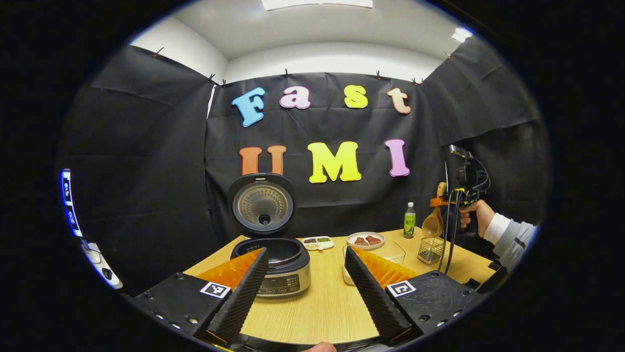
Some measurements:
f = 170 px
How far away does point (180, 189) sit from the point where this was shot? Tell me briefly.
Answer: 72.9 cm.
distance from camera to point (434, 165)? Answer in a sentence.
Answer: That's 90.0 cm.
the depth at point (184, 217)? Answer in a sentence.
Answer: The depth is 72.1 cm.
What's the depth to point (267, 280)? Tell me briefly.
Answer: Estimated at 29.0 cm.
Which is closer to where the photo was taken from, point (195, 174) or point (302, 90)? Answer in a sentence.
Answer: I'd say point (195, 174).
